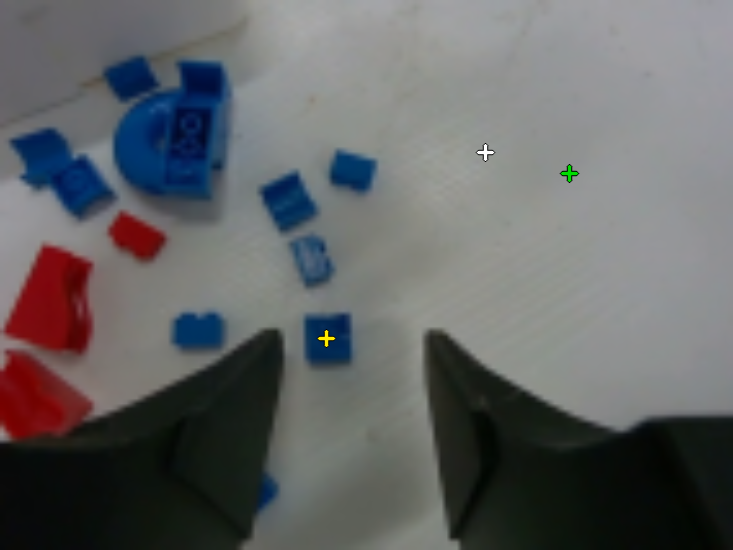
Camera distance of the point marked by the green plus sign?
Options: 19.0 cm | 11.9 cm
19.0 cm

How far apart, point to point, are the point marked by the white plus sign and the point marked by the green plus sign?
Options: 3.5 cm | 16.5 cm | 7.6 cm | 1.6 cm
3.5 cm

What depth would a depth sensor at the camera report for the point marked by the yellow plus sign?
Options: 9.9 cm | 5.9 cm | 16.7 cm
16.7 cm

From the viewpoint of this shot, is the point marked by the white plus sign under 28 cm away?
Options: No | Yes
Yes

